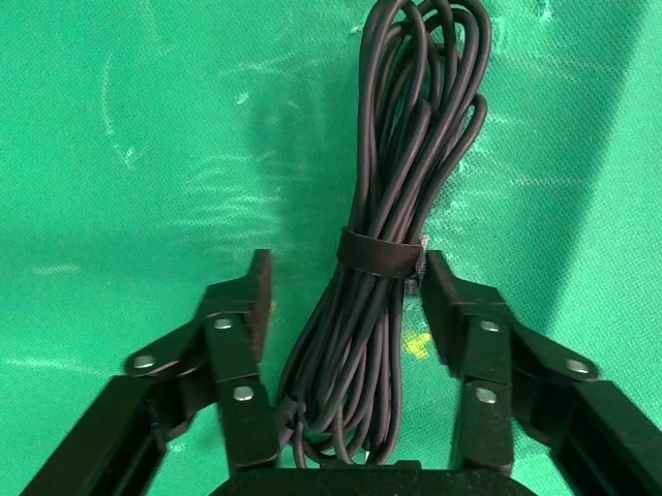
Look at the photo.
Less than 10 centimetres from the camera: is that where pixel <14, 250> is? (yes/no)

no

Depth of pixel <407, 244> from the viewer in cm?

14.6

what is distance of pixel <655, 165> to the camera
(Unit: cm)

15.7

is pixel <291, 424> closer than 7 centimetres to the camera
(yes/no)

no

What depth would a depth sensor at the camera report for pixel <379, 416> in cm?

15.9

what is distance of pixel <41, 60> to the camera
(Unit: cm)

16.2

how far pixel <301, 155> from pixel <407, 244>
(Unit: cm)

5.1

